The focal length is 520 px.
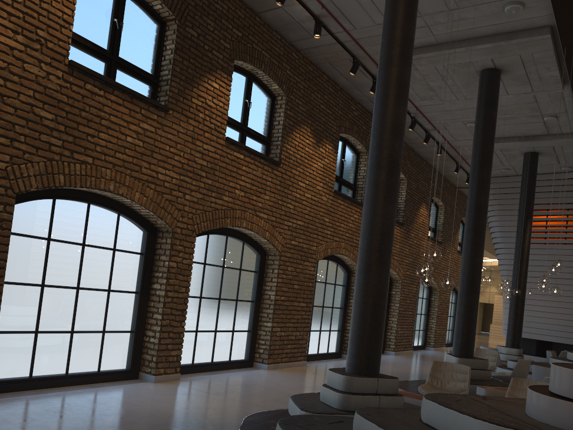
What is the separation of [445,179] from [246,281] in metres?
11.3

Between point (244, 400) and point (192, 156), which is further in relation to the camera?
point (192, 156)

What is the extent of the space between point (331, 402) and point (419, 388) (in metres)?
2.19

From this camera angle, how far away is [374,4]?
853cm

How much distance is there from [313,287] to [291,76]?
427 cm

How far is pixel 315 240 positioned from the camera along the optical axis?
36.1 ft

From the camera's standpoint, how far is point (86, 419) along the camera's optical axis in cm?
509

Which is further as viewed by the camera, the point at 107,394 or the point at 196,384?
the point at 196,384

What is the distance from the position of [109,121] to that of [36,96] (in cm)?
99

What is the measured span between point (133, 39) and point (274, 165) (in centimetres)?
334

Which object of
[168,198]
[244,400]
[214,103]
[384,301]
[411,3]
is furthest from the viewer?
[214,103]

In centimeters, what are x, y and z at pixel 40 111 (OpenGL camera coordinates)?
(-272, 113, -589)

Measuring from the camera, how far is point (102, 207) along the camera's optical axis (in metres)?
6.99

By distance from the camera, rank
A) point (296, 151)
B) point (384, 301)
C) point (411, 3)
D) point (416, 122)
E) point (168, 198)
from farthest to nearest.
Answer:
point (416, 122)
point (296, 151)
point (168, 198)
point (411, 3)
point (384, 301)

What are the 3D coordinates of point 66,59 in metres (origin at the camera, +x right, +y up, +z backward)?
(-2.53, 1.78, -6.18)

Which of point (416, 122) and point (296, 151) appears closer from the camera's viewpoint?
point (296, 151)

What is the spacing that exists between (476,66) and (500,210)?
349 inches

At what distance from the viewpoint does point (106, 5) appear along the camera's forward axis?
698cm

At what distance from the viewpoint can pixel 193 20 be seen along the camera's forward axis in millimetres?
7913

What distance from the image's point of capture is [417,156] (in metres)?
16.1

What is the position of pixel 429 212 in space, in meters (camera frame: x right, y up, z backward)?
(4.73, 0.08, -17.27)

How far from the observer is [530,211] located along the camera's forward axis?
46.0ft

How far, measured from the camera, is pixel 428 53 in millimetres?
9577
